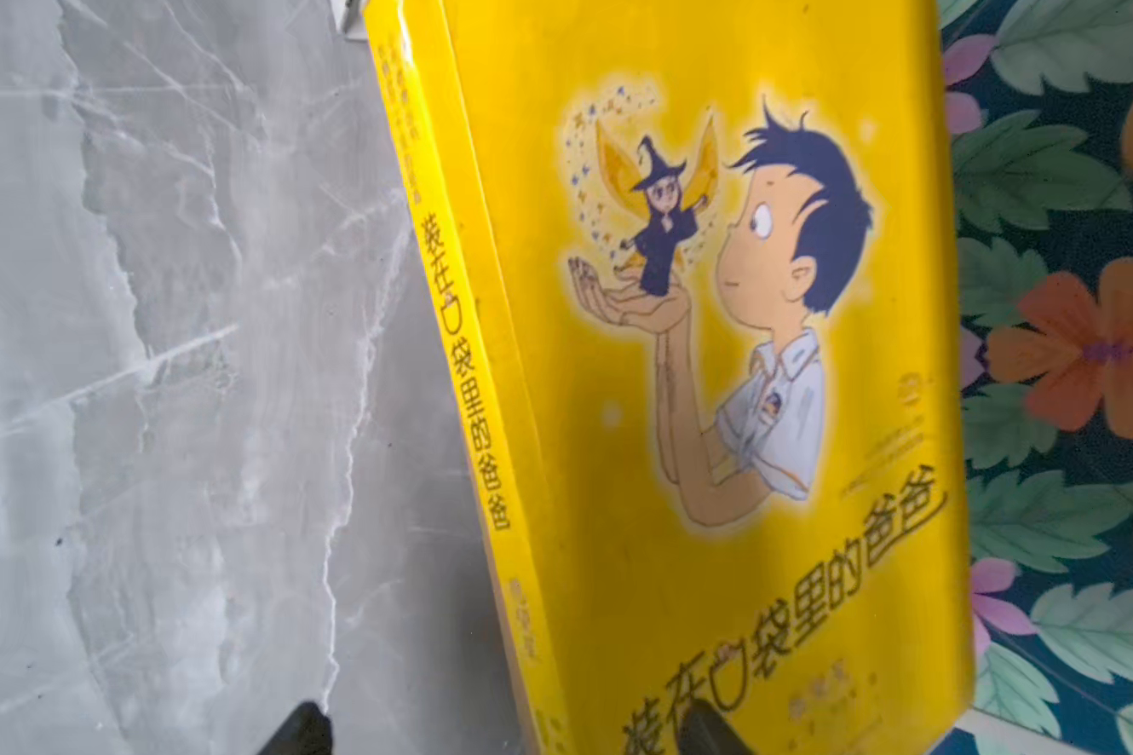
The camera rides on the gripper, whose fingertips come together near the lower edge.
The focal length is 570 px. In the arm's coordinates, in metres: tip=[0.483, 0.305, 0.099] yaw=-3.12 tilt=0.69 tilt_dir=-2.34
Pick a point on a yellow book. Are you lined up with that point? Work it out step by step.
Yellow book: pixel (674, 140)
Where the gripper would land if lowered vertically: (349, 593)
Offset right in the picture ≈ 0.048 m
Offset up in the picture ≈ 0.103 m
Picture right, in the arm's axes = (cos(yaw), sin(yaw)) = (cos(-3.12), sin(-3.12)) = (-1.000, -0.022)
Picture up, in the arm's axes = (-sin(yaw), cos(yaw)) = (0.022, -1.000)
Move = offset right · picture right + offset up · picture up = 0.048 · (-1.000, -0.022) + 0.103 · (0.022, -1.000) = (-0.046, -0.104) m
Goal = tip + move = (0.483, 0.305) + (-0.046, -0.104) = (0.437, 0.201) m
Length of the move = √((-0.046)² + (-0.104)²) = 0.114 m
Lined up (within 0.02 m)? 0.114 ≥ 0.02, so no
